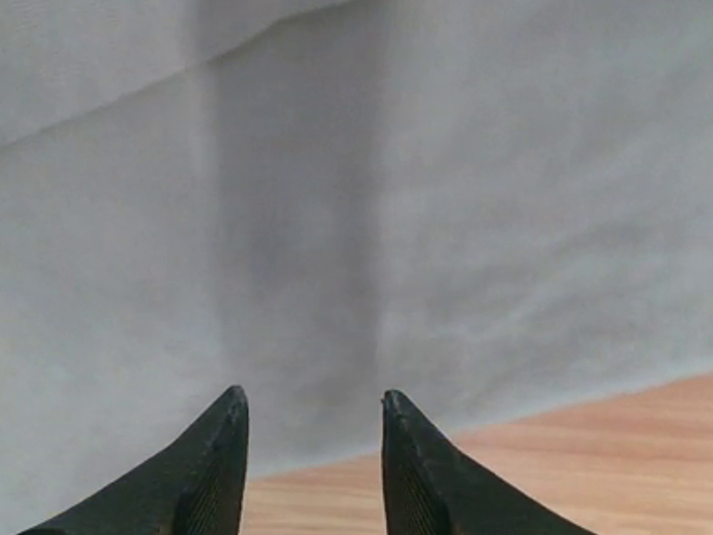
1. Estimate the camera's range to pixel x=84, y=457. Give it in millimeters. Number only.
189
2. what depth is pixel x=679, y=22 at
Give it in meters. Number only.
0.122
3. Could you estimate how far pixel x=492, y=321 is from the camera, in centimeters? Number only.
16.0
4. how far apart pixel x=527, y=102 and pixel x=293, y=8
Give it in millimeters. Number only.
44
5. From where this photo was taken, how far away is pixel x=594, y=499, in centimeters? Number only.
20.0
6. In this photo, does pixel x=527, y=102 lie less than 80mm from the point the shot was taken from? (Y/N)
N
